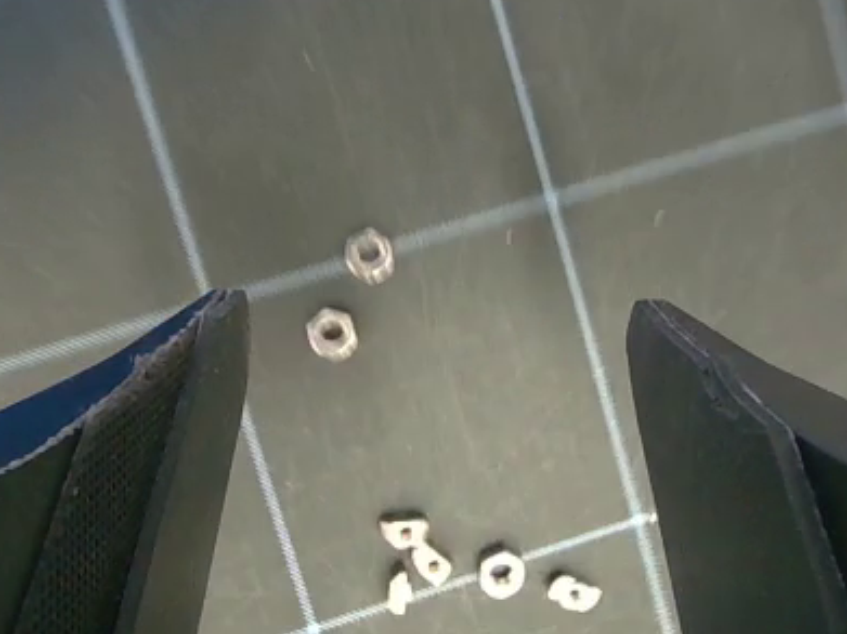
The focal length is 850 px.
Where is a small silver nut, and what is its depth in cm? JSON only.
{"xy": [371, 258], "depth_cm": 26.0}
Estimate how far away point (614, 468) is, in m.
0.27
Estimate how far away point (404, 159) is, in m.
0.26
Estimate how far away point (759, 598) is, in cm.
8.9
